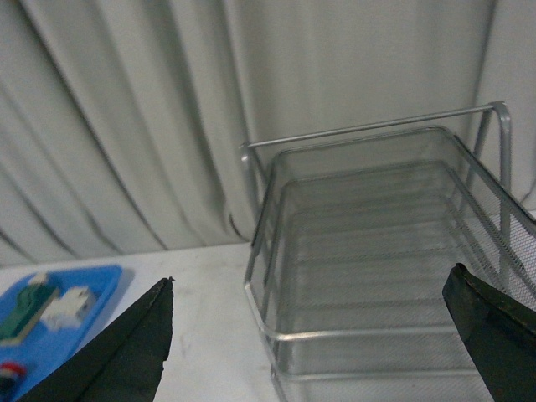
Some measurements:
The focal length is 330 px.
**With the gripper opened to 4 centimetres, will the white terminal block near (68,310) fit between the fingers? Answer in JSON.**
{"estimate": false}

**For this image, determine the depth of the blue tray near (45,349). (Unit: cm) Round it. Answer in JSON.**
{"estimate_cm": 55}

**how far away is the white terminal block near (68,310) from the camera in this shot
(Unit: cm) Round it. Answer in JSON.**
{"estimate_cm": 57}

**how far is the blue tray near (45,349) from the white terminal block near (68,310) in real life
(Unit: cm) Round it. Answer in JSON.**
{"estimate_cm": 7}

